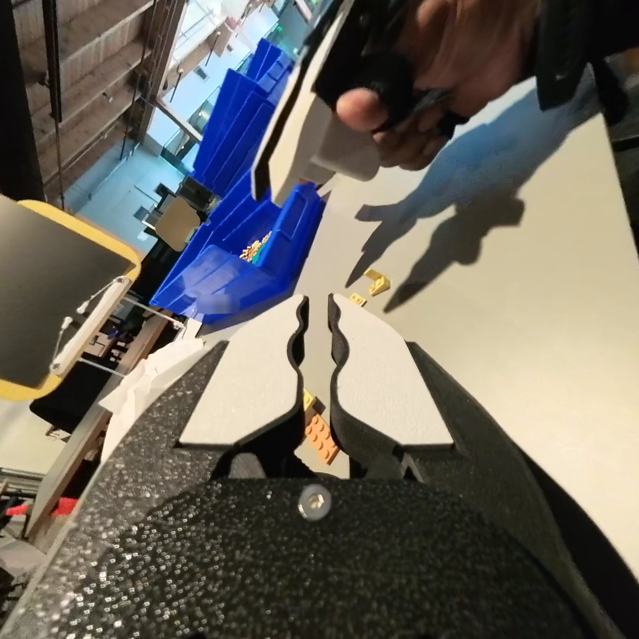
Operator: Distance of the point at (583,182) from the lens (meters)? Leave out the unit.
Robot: 0.144
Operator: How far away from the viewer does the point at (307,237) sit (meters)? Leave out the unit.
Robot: 0.379
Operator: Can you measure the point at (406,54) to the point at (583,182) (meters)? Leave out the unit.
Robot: 0.115
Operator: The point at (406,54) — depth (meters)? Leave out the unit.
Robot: 0.137
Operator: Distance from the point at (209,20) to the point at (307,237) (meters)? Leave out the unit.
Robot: 7.421
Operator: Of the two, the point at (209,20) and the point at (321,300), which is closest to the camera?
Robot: point at (321,300)
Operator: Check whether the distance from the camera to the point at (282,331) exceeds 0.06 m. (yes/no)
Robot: Yes.
